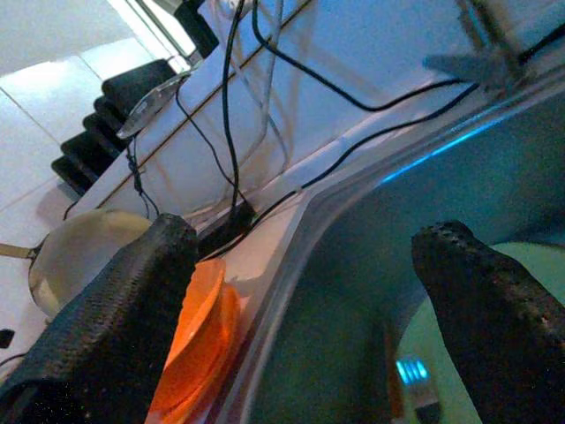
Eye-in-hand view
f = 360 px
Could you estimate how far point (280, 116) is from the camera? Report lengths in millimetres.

502 millimetres

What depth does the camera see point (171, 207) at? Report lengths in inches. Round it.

28 inches

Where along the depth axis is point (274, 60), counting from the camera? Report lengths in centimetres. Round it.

44 centimetres

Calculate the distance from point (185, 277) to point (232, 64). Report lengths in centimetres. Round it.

42 centimetres

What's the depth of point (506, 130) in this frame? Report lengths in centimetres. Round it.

34 centimetres

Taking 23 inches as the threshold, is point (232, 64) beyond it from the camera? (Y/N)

N

